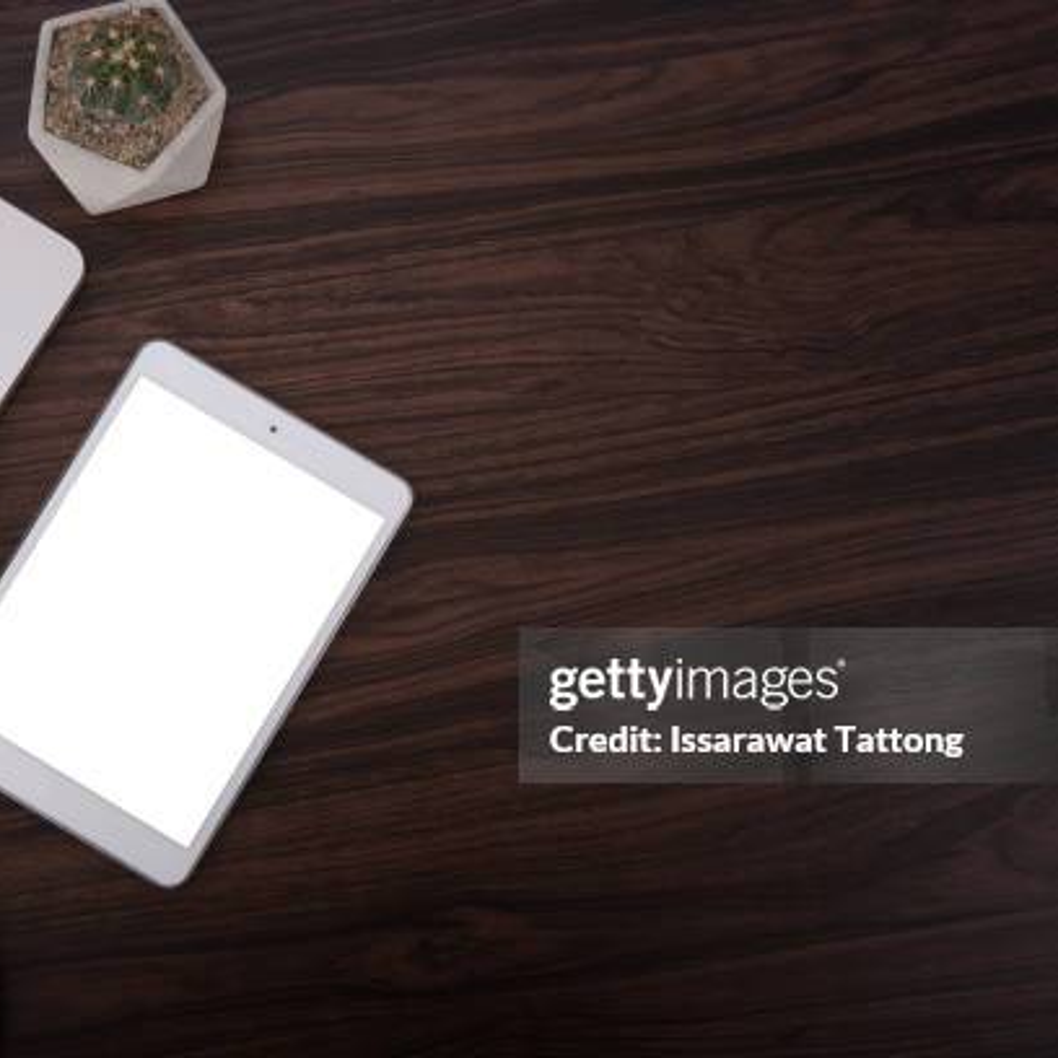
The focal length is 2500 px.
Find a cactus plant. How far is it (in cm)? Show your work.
Pixel: (128, 71)
Endpoints: (76, 94), (175, 45)
Apparent span = sqrt((175 - 76)^2 + (94 - 45)^2) = 110 px
Physical span ≈ 4.5 cm
Depth = focal length * physical span / apparent span = 2500 * 4.5 / 110 = 102.3 cm
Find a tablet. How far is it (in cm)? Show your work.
Pixel: (164, 613)
Endpoints: (40, 810), (289, 416)
Apparent span = sqrt((289 - 40)^2 + (810 - 416)^2) = 466 px
Physical span ≈ 19.8 cm
Depth = focal length * physical span / apparent span = 2500 * 19.8 / 466 = 106.2 cm
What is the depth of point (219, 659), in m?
1.059
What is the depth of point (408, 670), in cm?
106.5
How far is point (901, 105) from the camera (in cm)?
108.6
